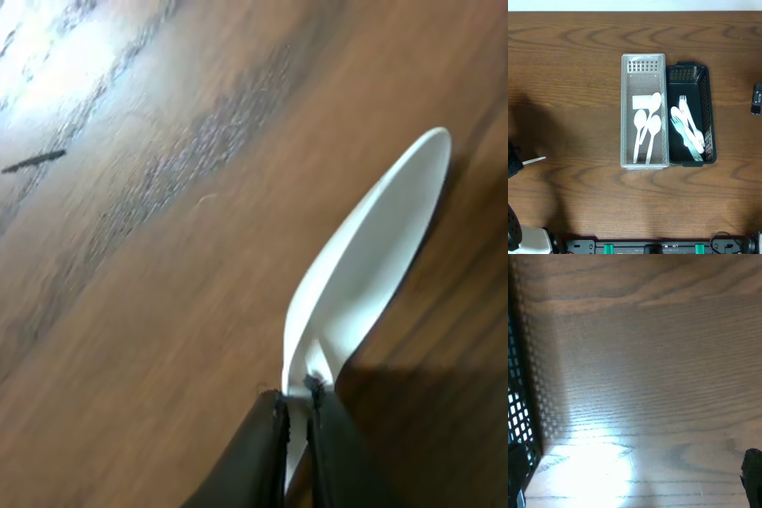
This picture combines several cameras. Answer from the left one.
**What's the forward offset of the white spoon near <367, 275> from the fingertips along the tool axis?**
2.0 centimeters.

**Is the white spoon near <367, 275> leftward or rightward of the gripper?
A. right
B. left**
A. right

